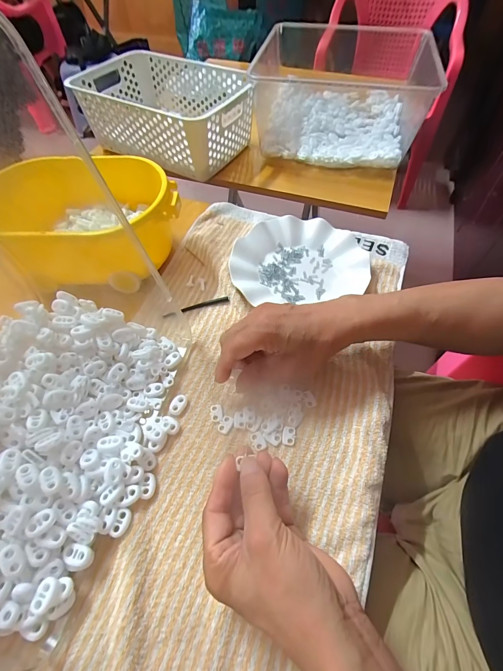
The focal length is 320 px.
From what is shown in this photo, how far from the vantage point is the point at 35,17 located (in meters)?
1.492

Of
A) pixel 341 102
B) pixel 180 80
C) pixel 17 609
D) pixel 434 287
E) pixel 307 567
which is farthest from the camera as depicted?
pixel 341 102

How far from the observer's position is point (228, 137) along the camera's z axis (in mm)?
564

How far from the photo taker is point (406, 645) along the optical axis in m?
0.261

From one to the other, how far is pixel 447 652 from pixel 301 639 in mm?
173

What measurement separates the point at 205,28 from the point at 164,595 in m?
1.514

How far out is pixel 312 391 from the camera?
13.70 inches

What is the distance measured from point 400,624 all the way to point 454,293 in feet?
0.993

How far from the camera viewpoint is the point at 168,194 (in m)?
0.389

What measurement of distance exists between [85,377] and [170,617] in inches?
8.57

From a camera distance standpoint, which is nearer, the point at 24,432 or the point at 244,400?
the point at 24,432

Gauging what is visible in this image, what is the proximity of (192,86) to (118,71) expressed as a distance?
14.8 cm

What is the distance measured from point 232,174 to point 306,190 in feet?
0.514

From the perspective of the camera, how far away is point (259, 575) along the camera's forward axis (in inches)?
7.86

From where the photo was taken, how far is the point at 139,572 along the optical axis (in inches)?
10.22

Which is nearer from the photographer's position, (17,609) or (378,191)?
(17,609)

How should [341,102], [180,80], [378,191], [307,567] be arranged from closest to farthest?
[307,567] → [378,191] → [180,80] → [341,102]

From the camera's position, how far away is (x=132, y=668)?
0.230m

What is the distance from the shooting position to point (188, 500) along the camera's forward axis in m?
0.294

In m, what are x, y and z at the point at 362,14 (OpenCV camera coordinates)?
(0.421, -1.217, 1.213)

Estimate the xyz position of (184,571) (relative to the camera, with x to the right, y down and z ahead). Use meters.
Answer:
(-0.055, 0.196, 0.265)

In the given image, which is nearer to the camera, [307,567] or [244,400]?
[307,567]

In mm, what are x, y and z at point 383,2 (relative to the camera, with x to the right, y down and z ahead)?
(487, -1232, 1183)
